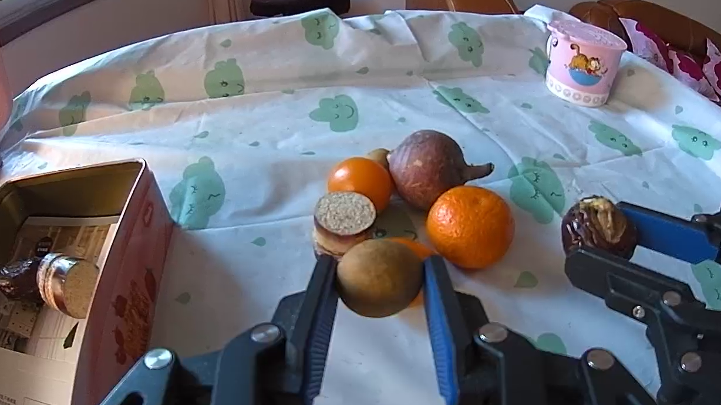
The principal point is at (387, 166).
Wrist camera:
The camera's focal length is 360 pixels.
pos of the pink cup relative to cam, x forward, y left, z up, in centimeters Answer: (33.9, -22.8, 13.7)
